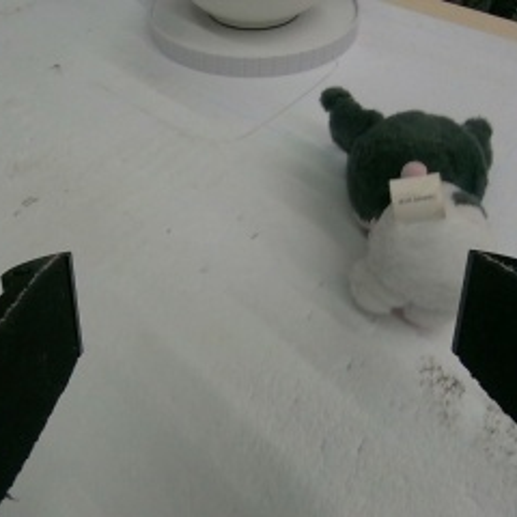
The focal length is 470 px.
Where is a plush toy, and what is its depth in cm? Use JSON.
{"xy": [412, 203], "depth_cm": 17.1}
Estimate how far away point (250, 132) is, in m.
0.293
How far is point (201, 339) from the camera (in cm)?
20.3
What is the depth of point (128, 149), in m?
0.284
